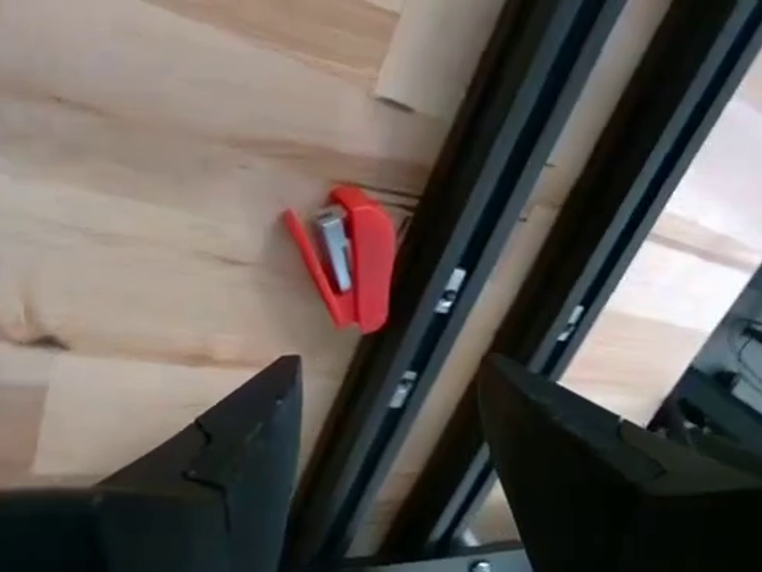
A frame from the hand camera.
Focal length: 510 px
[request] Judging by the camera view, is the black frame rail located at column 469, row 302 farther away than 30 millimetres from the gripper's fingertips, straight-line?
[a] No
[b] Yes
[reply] [b]
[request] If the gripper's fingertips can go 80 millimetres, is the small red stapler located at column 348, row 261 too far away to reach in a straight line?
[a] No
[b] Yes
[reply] [a]
